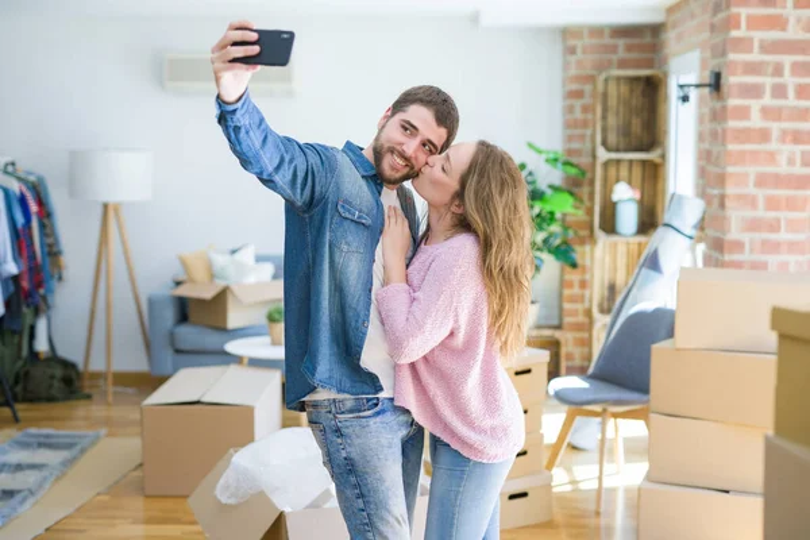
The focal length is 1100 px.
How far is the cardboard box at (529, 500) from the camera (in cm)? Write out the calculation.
Edges: (549, 472), (501, 529)
Real size ≈ 28.0 cm
Apparent size = √((549 - 501)² + (529 - 472)²) = 75 px
Distance = focal length · real size / apparent size = 1100 · 28.0 / 75 = 410.7 cm
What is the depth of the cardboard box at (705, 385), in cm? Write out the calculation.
Edges: (650, 375), (775, 393)
Real size ≈ 38.4 cm
Apparent size = √((775 - 650)² + (393 - 375)²) = 126 px
Distance = focal length · real size / apparent size = 1100 · 38.4 / 126 = 335.2 cm
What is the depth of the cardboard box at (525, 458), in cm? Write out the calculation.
Edges: (540, 432), (523, 476)
Real size ≈ 17.9 cm
Apparent size = √((540 - 523)² + (476 - 432)²) = 47 px
Distance = focal length · real size / apparent size = 1100 · 17.9 / 47 = 418.9 cm
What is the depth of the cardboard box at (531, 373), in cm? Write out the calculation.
Edges: (530, 346), (525, 408)
Real size ≈ 23.2 cm
Apparent size = √((530 - 525)² + (408 - 346)²) = 62 px
Distance = focal length · real size / apparent size = 1100 · 23.2 / 62 = 411.6 cm
